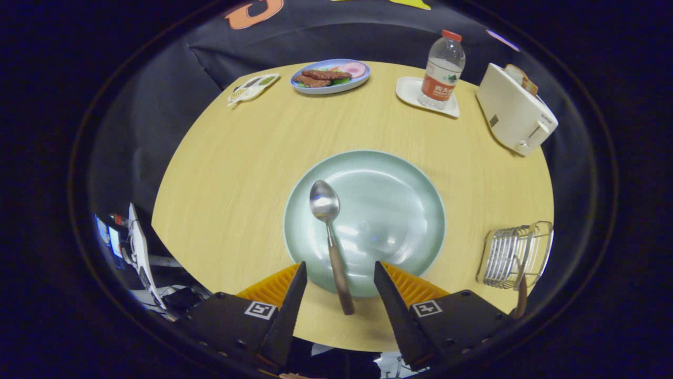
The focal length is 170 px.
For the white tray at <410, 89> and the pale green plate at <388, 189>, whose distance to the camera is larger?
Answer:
The farther one is the white tray.
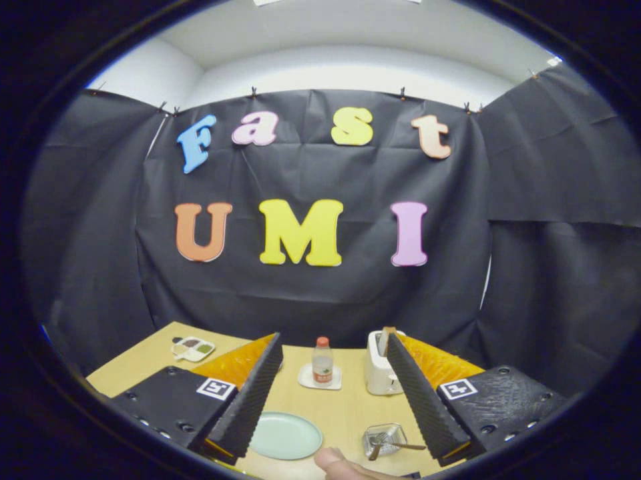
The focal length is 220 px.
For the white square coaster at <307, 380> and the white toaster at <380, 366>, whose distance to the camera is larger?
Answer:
The farther one is the white square coaster.
